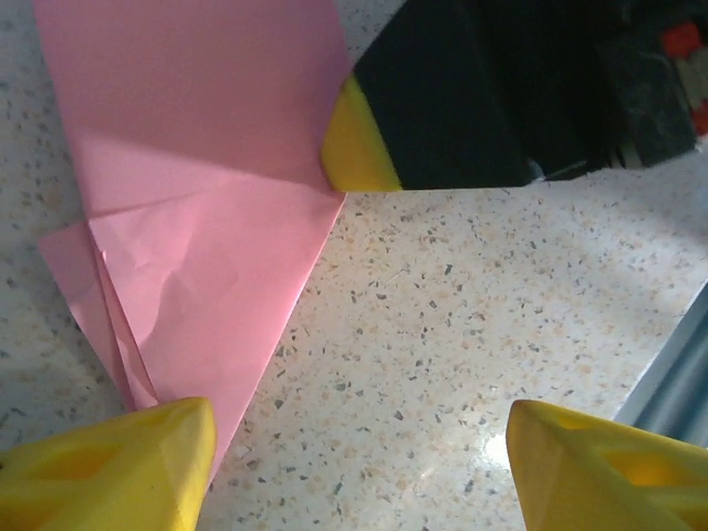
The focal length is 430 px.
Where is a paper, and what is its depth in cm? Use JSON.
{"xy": [195, 104], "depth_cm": 14.5}
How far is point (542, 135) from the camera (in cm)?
10.4
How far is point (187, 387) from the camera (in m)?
0.14
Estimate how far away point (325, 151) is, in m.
0.14
